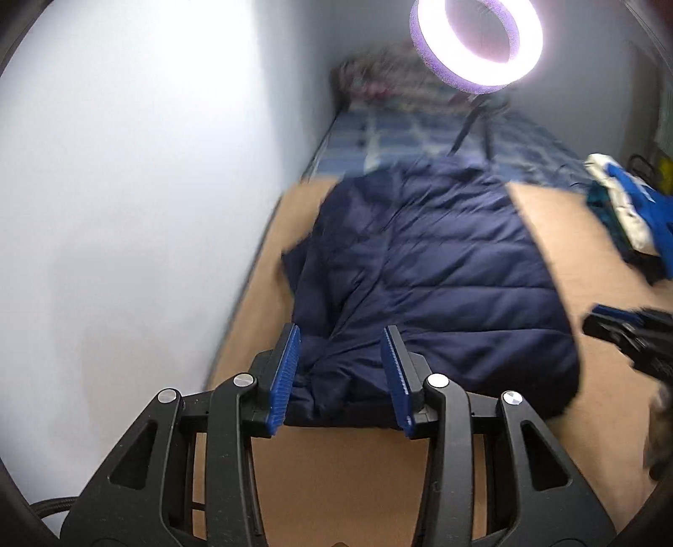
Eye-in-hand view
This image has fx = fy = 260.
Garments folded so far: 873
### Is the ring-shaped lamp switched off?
No, it is lit.

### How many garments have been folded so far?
873 garments

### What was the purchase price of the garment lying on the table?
The purchase price of the garment cannot be determined from the photo.

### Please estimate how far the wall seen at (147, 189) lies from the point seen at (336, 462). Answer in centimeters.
29.7 cm.

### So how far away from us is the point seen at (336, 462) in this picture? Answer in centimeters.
17.5 cm.

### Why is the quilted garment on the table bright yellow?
The quilted garment is not bright yellow; it is navy blue.

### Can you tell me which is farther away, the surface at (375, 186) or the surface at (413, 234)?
The surface at (375, 186).

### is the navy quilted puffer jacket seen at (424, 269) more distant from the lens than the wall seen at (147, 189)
Yes.

